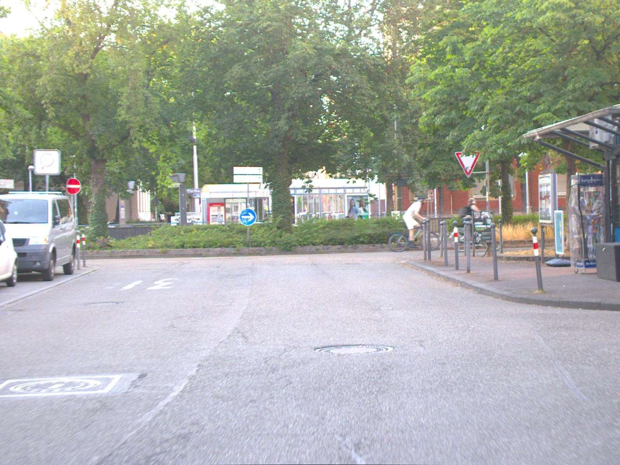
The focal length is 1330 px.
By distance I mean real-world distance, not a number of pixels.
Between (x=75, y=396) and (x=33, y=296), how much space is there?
47.9 feet

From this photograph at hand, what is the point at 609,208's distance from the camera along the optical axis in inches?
939

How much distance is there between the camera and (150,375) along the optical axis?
11.9 m

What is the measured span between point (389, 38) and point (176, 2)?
763cm

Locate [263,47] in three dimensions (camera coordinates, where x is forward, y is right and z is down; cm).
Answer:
(4548, -159, -628)

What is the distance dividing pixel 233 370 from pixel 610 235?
13.3 meters

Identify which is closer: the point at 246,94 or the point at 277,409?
the point at 277,409

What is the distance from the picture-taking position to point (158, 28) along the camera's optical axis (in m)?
48.2

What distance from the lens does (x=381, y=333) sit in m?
15.4

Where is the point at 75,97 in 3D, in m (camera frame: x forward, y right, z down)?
(48.17, -8.49, -4.87)

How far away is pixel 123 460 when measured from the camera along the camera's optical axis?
8.00 metres

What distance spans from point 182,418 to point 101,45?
3682 centimetres

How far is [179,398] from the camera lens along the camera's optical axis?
10478 mm

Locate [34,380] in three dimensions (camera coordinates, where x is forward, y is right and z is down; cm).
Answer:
(1197, -248, 132)

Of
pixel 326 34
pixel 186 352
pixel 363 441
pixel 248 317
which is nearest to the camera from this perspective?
pixel 363 441

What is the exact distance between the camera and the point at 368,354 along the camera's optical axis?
13.2m

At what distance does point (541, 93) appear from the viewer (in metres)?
30.3

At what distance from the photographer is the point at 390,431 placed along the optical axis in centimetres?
891

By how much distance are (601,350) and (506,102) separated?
1735cm

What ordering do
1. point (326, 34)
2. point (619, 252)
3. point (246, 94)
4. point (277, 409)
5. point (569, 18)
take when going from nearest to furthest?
point (277, 409) < point (619, 252) < point (569, 18) < point (326, 34) < point (246, 94)

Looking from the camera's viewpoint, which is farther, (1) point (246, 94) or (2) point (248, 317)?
(1) point (246, 94)

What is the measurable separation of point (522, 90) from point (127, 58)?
1677 cm

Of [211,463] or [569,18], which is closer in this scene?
[211,463]
